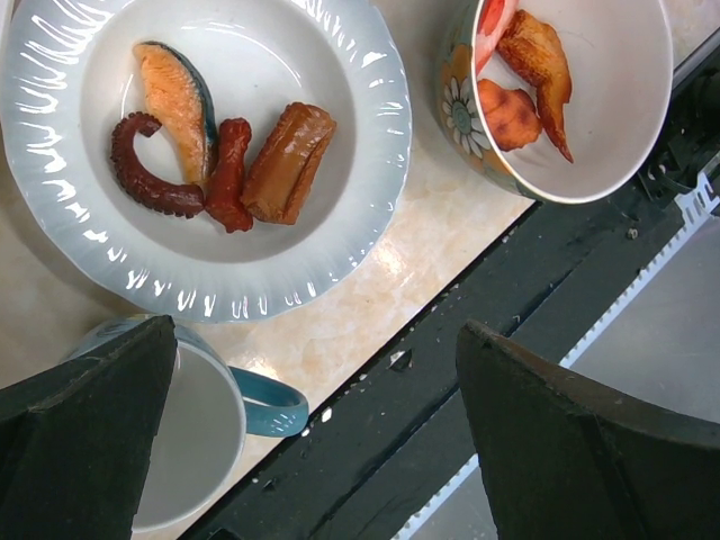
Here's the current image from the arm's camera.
### If a curtain were drawn across the photo starting from the right edge, would the flowered bowl at x=615, y=36 be hidden before the centre is?
Yes.

### To get the flowered bowl at x=615, y=36 more centred, should the arm rotate the camera a bit right?
Yes.

